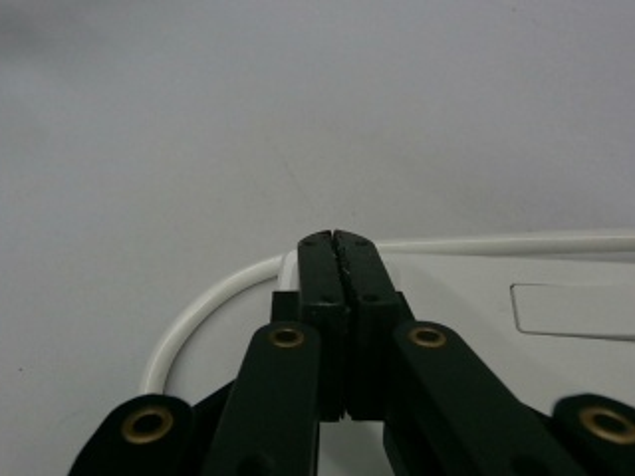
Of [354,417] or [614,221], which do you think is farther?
[614,221]

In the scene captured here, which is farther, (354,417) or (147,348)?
(147,348)

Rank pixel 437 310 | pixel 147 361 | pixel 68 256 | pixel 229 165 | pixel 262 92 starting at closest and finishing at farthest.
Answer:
pixel 437 310 < pixel 147 361 < pixel 68 256 < pixel 229 165 < pixel 262 92

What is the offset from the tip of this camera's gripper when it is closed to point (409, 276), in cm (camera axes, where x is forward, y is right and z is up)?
(0.7, 2.2, -0.4)

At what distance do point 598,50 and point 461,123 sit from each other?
84 millimetres

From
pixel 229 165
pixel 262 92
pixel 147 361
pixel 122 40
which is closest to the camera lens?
pixel 147 361

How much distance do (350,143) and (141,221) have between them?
0.09 metres

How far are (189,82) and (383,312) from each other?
0.651ft

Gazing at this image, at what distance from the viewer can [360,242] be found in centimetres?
9.7

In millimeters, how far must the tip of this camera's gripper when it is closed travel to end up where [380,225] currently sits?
53

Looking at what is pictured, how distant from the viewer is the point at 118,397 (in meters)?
0.13

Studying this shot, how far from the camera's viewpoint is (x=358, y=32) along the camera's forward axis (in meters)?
0.24

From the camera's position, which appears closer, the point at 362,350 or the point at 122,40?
the point at 362,350

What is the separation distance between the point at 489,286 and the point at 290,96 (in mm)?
140

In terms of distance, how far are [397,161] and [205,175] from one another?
0.269ft

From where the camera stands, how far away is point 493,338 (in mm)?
107

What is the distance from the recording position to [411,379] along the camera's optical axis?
6.4 cm

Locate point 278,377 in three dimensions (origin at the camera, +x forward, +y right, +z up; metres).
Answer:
(0.061, -0.006, -0.020)

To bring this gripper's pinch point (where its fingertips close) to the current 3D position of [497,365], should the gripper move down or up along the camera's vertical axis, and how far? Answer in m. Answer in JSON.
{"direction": "down", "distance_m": 0.024}

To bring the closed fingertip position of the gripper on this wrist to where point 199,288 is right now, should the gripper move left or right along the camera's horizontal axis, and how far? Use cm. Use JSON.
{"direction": "left", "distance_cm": 4.5}

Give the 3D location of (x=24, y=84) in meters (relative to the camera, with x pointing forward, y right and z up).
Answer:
(0.245, -0.173, 0.091)

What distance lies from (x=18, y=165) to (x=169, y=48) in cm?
10.9

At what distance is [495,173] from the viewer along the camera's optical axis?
6.71 inches

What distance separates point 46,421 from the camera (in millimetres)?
129

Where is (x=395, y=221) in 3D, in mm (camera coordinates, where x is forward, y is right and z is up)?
(161, 29, 6)

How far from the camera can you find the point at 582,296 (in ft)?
0.36

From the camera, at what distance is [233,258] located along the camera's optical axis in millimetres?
158
